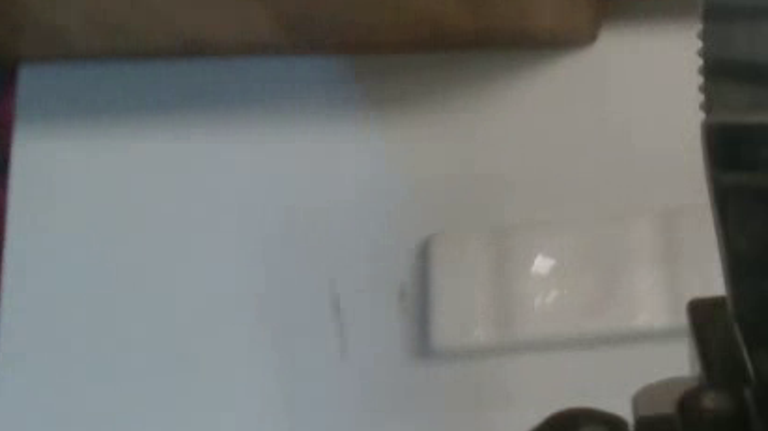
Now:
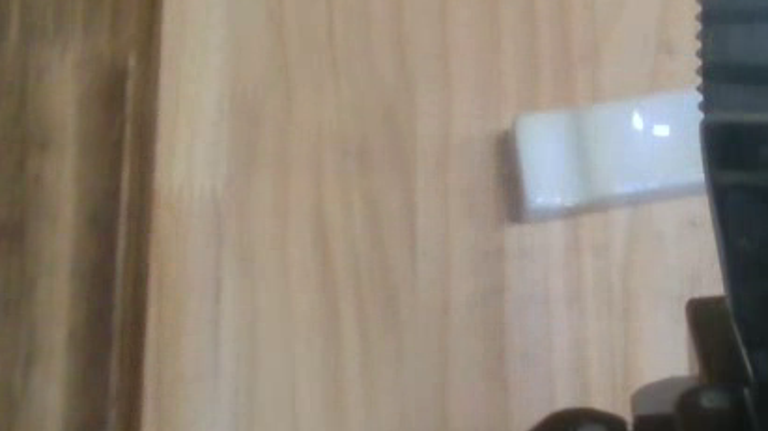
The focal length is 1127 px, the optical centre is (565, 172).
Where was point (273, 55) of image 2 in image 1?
out of view
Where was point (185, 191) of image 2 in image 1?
out of view
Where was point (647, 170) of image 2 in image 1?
out of view
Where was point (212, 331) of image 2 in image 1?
out of view
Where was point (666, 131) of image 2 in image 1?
out of view
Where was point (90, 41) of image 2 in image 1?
out of view
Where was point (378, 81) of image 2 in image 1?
out of view
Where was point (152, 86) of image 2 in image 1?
out of view
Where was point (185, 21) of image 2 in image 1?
out of view
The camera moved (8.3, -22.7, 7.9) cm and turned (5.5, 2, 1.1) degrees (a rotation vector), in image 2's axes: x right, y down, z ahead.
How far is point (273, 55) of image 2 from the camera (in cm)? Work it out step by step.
Same point in image 1: out of view, so can't triangulate
Depth by eye ≈ 38.4 cm
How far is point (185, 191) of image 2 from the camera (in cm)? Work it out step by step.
Same point in image 1: out of view, so can't triangulate
Depth by eye ≈ 37.3 cm
